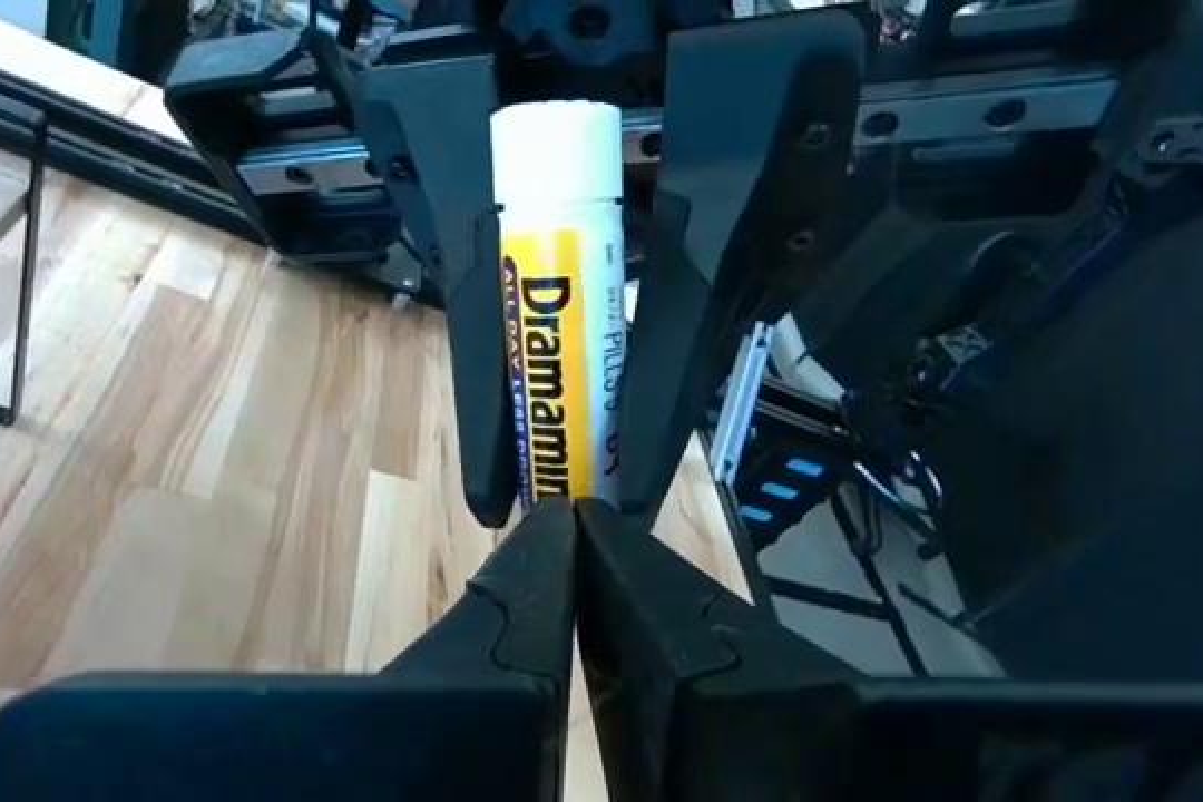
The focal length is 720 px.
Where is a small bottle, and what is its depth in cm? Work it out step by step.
Location: (555, 141)
Edge pixels: (505, 306), (623, 301)
Span in the image = √((623 − 505)² + (306 − 301)²) = 118 px
Real span ≈ 1.9 cm
Distance = focal length × real span ÷ span in the image = 720 × 1.9 ÷ 118 = 11.6 cm
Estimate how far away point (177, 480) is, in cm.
40.4
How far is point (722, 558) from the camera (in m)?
0.581
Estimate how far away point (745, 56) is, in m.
0.124
